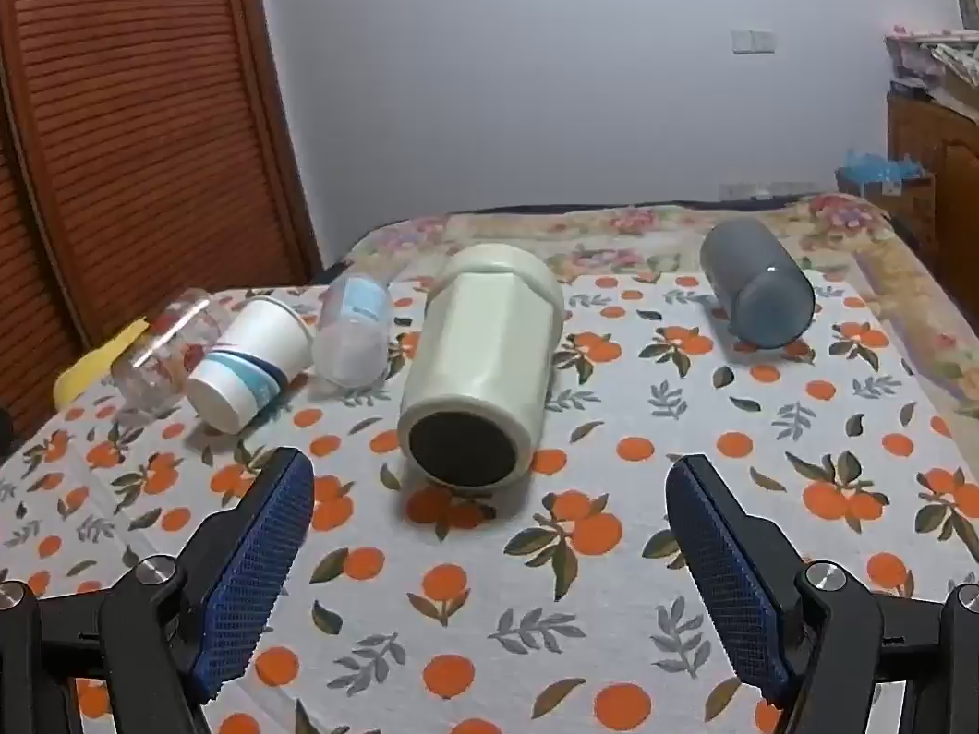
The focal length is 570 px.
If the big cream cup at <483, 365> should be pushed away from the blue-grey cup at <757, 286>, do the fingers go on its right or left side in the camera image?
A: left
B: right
B: right
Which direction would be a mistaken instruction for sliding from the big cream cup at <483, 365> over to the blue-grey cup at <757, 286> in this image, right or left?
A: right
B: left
B: left
